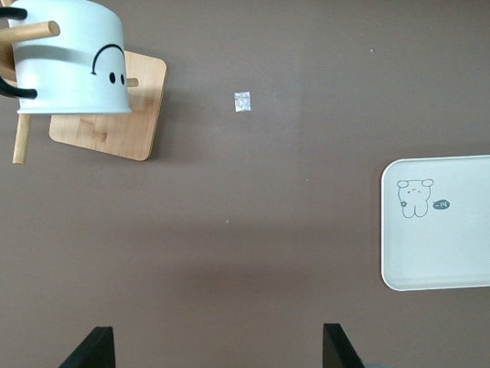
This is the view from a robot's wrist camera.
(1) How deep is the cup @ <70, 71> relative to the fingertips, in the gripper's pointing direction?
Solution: About 10.7cm.
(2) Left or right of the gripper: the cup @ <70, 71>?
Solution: Left.
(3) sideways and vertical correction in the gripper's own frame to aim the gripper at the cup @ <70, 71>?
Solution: Left: 11.7cm and up: 14.7cm.
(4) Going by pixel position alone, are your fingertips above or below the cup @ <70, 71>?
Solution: Below.
